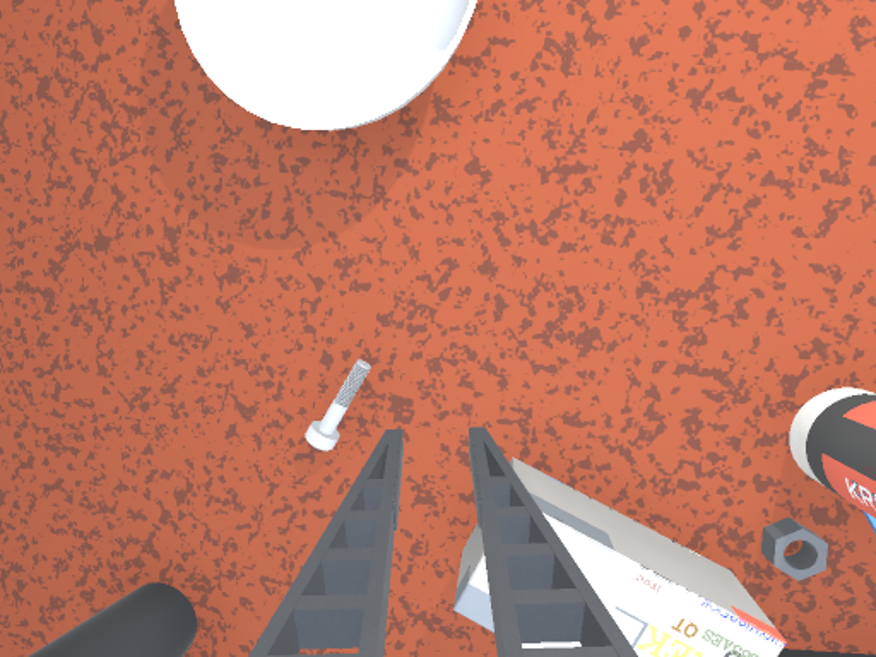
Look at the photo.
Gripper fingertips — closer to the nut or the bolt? bolt
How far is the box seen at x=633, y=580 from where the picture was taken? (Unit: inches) 9.0
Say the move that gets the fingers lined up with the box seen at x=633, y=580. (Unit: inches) right 3.7, down 4.1
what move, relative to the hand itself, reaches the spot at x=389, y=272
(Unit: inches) left 1.0, up 0.7, forward 6.0
